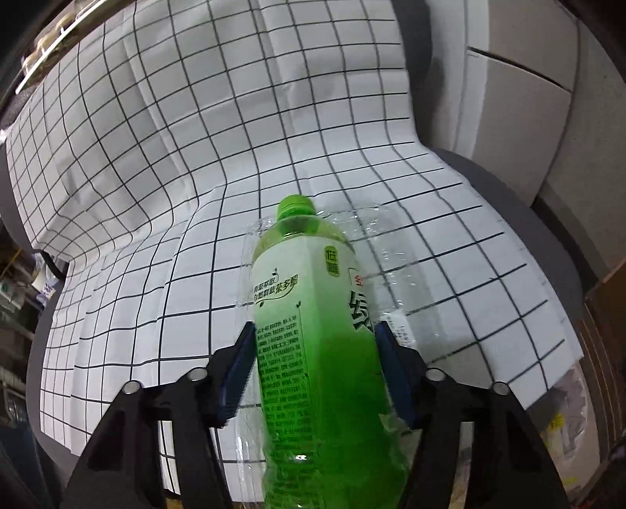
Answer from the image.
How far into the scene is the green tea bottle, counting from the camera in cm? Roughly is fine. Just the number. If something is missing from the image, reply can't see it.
10
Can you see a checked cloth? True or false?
True.
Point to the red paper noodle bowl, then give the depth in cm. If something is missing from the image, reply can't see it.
can't see it
